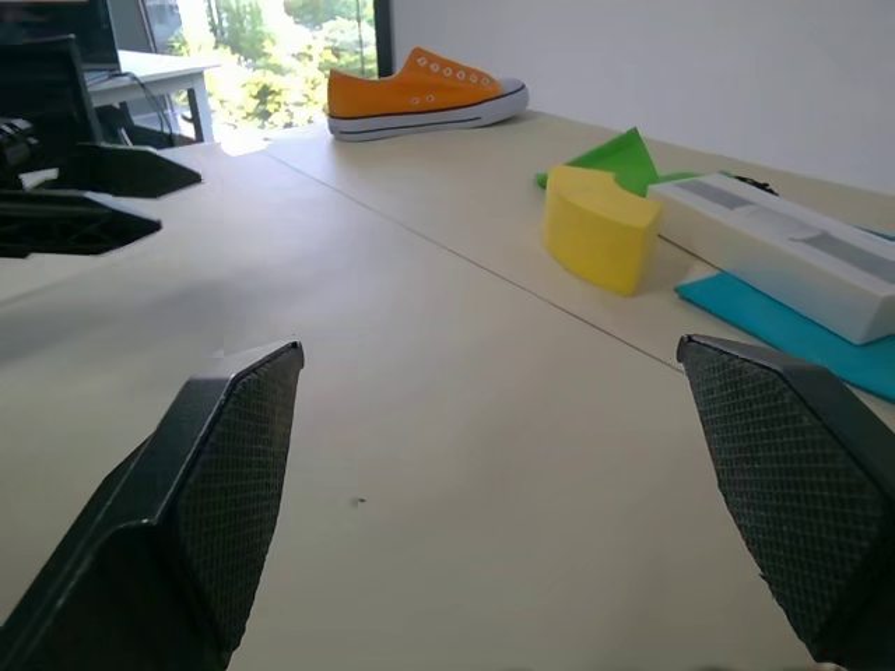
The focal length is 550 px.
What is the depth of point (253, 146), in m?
0.71
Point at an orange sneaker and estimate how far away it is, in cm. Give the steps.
Position in the image: (437, 94)
Edges: (421, 49), (431, 130)
Size in the image = √((431 - 421)² + (130 - 49)²) = 82 px
Actual size ≈ 10.0 cm
Distance = focal length · actual size / size in the image = 550 · 10.0 / 82 = 67.1 cm
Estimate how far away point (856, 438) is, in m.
0.06
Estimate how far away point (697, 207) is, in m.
0.40
